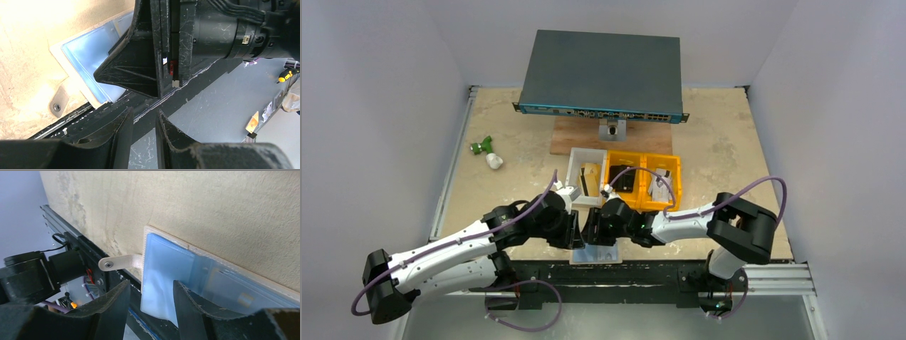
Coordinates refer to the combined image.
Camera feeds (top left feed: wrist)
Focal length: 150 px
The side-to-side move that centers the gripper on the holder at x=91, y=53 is 6.9 centimeters left.
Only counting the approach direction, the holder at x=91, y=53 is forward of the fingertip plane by 8.0 centimeters.
